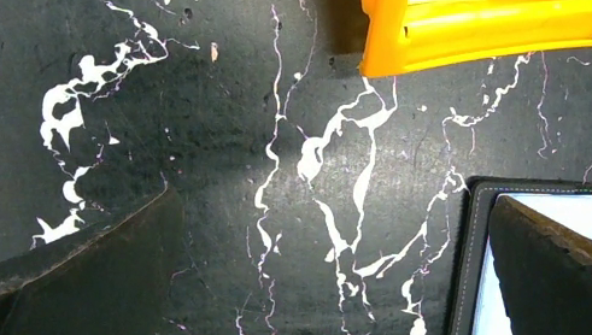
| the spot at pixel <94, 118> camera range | 22.3 cm |
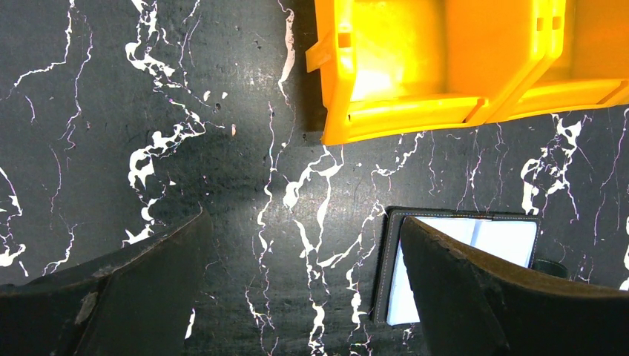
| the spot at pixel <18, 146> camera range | 19.9 cm |
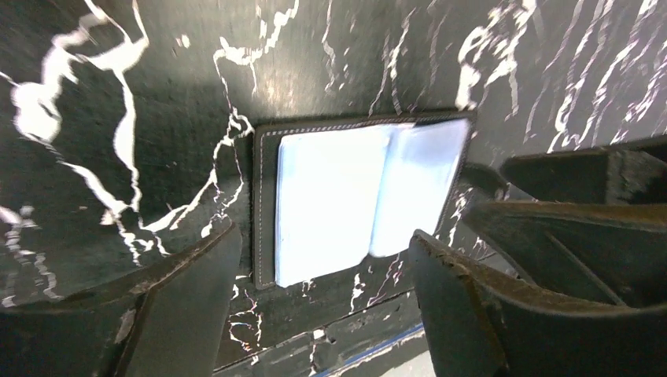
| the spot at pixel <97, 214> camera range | 14.5 cm |
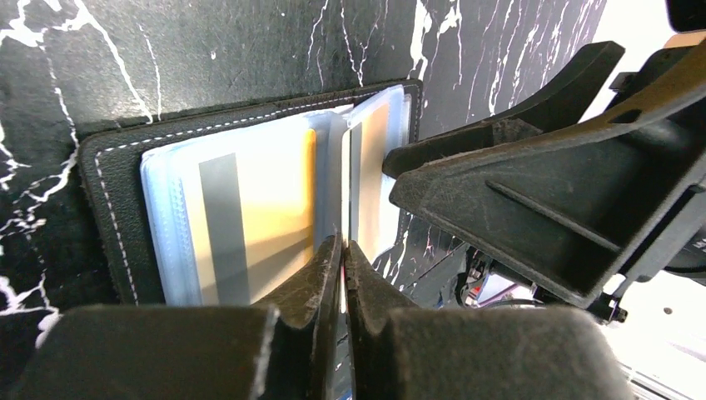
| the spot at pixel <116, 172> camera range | 8.8 cm |
